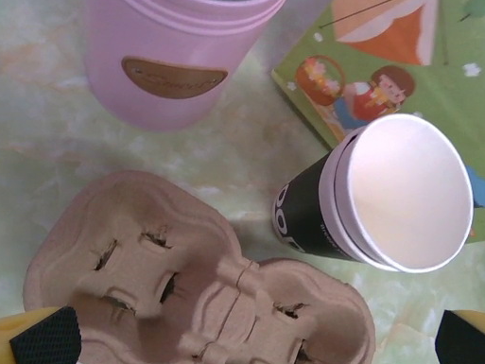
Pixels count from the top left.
Panning which way, right or left, would be a mistake if you want the unlidded paper cup located at (394, 202) centred in the shot? -> left
Would moving the gripper left in the camera's view bring it closer to the oval brown badge? -> yes
Which side edge, left or right, would the unlidded paper cup located at (394, 202) leave the frame through if it took the shortest horizontal path out? -> right
In a re-render with exponential distance fog, which would show weaker contrast, the pink cup located at (167, 46) or the unlidded paper cup located at (394, 202)? -> the unlidded paper cup
Under the rule 'ignore the pink cup located at (167, 46) unless it is the farther of it and the unlidded paper cup located at (394, 202) from the lens', is the pink cup located at (167, 46) ignored? -> yes
Suppose the image were accidentally flipped top-to-bottom. On which side of centre would the pink cup located at (167, 46) then be, right or left? -> left
